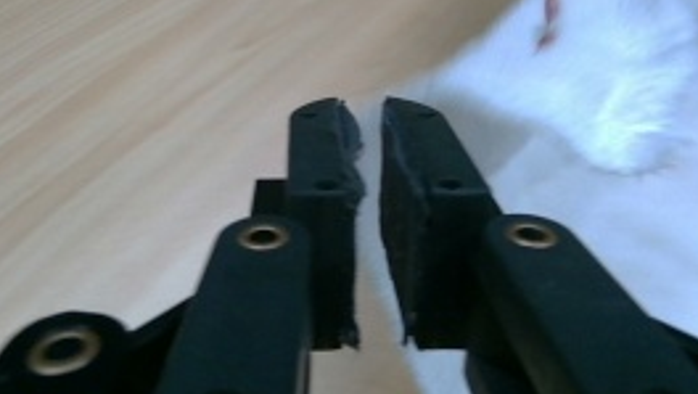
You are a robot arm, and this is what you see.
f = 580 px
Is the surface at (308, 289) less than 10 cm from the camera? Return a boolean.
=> true
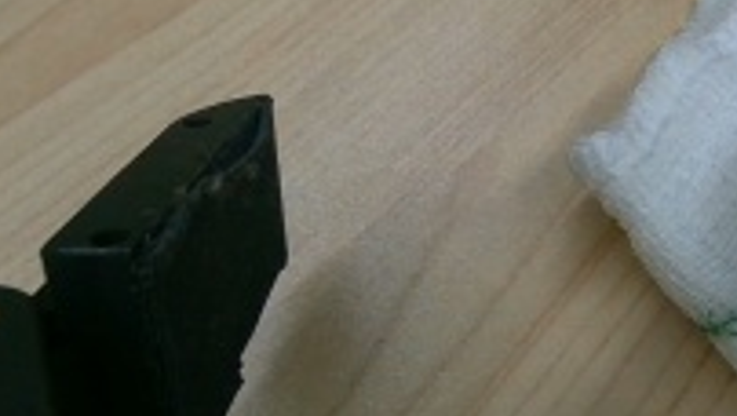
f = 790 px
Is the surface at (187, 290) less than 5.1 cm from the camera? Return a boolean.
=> false
